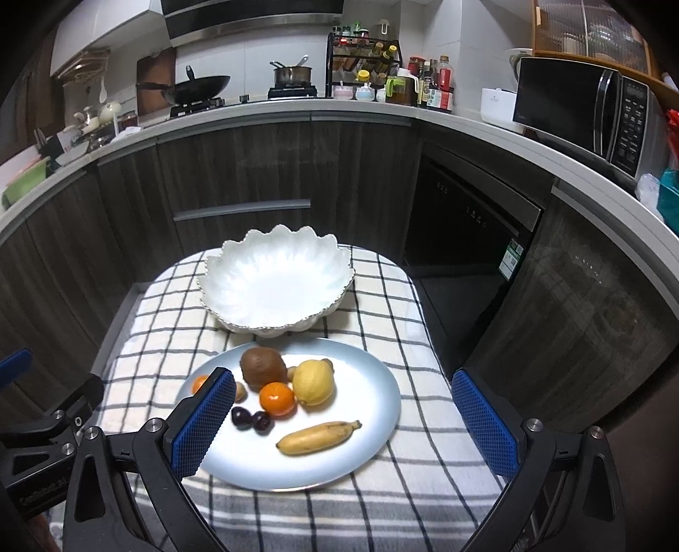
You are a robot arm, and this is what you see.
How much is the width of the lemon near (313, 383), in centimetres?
Around 5.2 centimetres, I'd say.
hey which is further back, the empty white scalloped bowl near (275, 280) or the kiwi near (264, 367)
The empty white scalloped bowl, it's more distant.
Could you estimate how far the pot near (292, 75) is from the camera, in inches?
31.3 inches from the camera.
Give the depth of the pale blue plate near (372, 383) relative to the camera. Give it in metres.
Roughly 0.354 metres from the viewpoint.
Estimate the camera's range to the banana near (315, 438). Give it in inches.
Looks like 10.7 inches.
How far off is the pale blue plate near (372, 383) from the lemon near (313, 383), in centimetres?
roughly 9.4 centimetres
